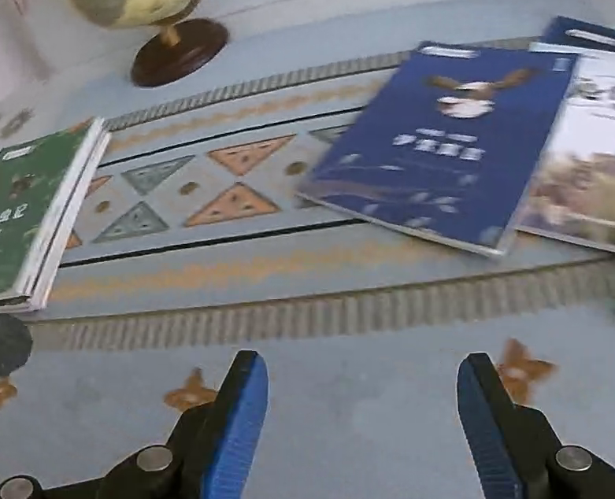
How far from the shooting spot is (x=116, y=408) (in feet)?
1.012

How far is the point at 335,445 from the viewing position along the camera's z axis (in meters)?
0.255

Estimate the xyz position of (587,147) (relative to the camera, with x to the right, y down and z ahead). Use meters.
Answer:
(0.204, -0.075, 0.308)

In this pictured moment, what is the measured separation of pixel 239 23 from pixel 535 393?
22.79 inches

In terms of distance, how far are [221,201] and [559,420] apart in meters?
0.298

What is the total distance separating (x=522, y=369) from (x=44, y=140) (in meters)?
0.530

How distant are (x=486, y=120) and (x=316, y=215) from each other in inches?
6.01

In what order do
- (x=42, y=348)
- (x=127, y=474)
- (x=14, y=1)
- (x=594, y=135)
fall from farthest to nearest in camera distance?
(x=14, y=1), (x=42, y=348), (x=594, y=135), (x=127, y=474)

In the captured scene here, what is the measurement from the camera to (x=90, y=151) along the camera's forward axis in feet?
1.552

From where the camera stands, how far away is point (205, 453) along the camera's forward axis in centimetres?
8.2

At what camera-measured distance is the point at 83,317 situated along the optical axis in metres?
0.367

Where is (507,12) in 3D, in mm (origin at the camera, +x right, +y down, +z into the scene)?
(217, -266, 461)

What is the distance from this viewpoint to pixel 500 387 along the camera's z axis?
95 millimetres

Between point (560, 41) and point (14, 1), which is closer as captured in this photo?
point (560, 41)

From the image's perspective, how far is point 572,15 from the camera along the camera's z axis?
431 mm

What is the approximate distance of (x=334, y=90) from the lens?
446 mm

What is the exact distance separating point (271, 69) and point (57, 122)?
327mm

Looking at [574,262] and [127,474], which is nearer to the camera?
[127,474]

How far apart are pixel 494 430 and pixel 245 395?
52 millimetres

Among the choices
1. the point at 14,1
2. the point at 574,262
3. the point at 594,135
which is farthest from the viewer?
the point at 14,1

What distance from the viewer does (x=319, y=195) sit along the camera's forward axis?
0.362m

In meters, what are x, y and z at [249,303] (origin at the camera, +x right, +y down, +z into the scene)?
(-0.040, 0.037, 0.329)

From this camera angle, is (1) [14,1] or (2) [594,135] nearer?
(2) [594,135]
